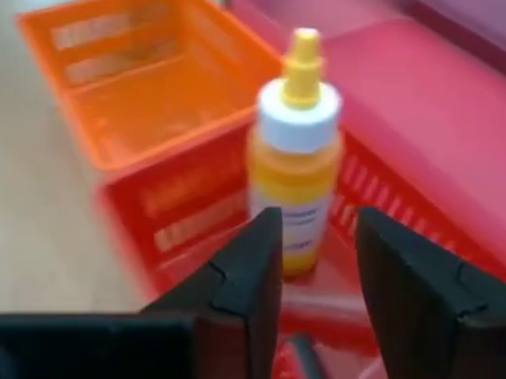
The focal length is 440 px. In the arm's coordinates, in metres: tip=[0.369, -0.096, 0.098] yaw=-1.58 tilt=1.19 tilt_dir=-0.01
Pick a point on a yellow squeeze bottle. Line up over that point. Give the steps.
Yellow squeeze bottle: pixel (294, 167)
Where the gripper would land: (301, 359)
Gap right in the image ≈ -0.003 m
Gap up in the image ≈ 0.037 m
Image right, in the arm's axes = (cos(yaw), sin(yaw)) = (cos(-1.58), sin(-1.58)) = (-0.009, -1.000)
Image up, in the arm's axes = (-sin(yaw), cos(yaw)) = (1.000, -0.009)
Move = gap right × image right + gap up × image up = -0.003 × (-0.009, -1.000) + 0.037 × (1.000, -0.009) = (0.037, 0.003) m
Target = tip + move = (0.369, -0.096) + (0.037, 0.003) = (0.406, -0.093) m
Distance to move = √(0.037² + 0.003²) = 0.037 m
Already lined up (within 0.02 m)? 0.037 ≥ 0.02, so no
